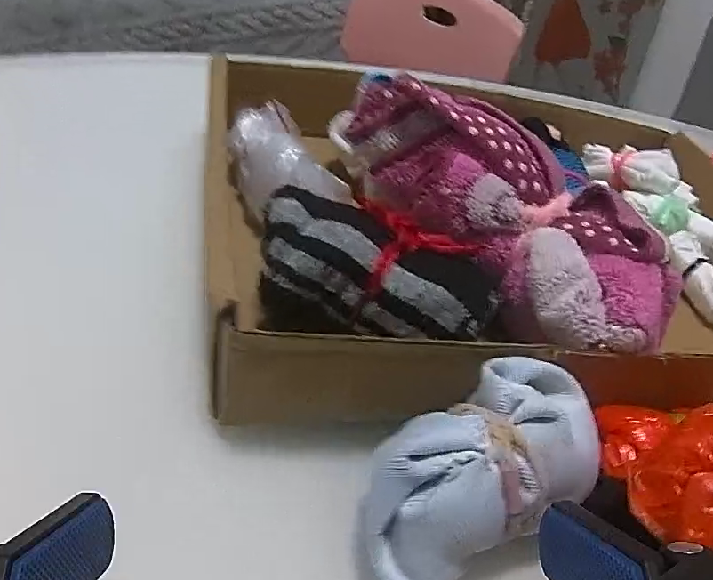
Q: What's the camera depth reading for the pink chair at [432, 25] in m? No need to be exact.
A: 0.91 metres
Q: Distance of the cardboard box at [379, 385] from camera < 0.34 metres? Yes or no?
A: yes
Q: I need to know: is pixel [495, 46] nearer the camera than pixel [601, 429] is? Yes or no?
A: no
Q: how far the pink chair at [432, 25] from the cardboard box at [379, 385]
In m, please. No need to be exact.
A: 0.82 metres
